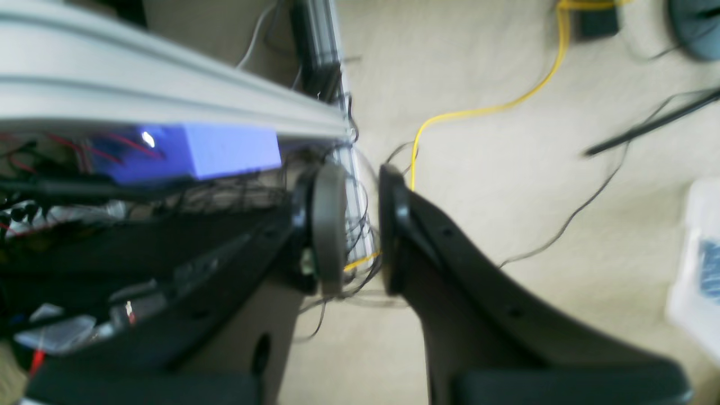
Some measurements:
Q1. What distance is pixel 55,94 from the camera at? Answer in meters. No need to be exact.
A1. ~0.15 m

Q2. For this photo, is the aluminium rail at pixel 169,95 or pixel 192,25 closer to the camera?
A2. the aluminium rail at pixel 169,95

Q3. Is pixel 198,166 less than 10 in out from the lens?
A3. yes

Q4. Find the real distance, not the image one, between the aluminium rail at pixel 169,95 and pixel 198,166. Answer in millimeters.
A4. ~53 mm

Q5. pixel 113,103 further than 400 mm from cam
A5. no

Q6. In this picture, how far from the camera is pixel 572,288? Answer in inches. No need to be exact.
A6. ~32 in

